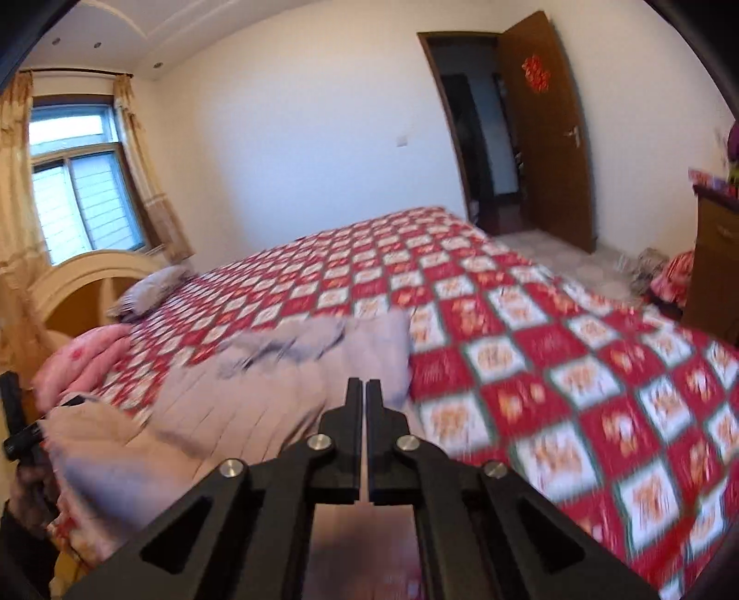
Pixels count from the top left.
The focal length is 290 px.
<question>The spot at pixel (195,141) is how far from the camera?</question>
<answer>182.3 cm.</answer>
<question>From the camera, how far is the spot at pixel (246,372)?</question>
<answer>44.9 cm.</answer>
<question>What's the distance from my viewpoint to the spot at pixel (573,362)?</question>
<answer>30.7 cm.</answer>
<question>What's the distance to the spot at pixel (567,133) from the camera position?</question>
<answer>135.5 cm.</answer>
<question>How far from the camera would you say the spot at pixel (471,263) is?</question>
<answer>66.7 cm.</answer>
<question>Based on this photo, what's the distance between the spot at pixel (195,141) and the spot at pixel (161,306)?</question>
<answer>160.7 cm.</answer>
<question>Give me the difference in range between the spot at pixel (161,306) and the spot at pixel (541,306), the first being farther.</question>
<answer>85.0 cm.</answer>
